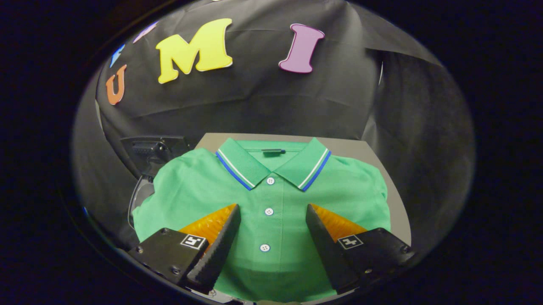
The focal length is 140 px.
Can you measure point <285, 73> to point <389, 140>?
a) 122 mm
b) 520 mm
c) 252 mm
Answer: b) 520 mm
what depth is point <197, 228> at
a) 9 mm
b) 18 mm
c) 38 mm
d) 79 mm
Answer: d) 79 mm
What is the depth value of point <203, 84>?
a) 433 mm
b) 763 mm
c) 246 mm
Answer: a) 433 mm
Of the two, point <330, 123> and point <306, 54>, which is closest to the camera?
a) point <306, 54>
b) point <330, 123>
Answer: a) point <306, 54>
